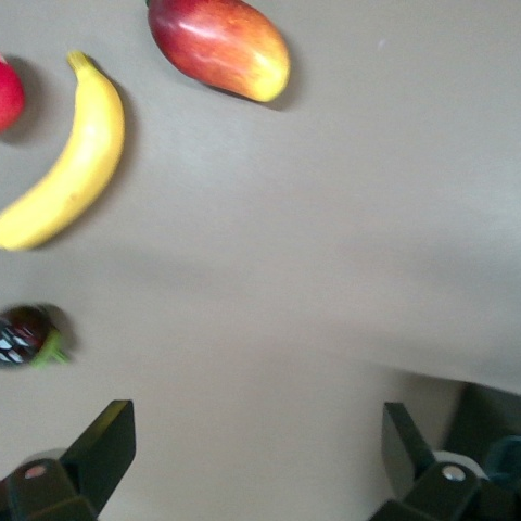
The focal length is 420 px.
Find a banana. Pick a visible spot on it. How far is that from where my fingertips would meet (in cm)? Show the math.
Where the fingertips would meet: pixel (258, 424), depth ~ 16.4 cm
Banana: pixel (79, 174), depth ~ 35.4 cm
Forward = object depth - fingertip depth = 35.4 - 16.4 = 19.0 cm
Right of the fingertips ~ -16.3 cm
Down from the fingertips ~ -13.9 cm
Total distance = sqrt(forward**2 + right**2 + down**2) = sqrt(19.0**2 + (-16.3)**2 + (-13.9)**2) = 28.6 cm
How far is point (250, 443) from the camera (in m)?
0.416
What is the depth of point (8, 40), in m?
0.379
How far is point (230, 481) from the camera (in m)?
0.426
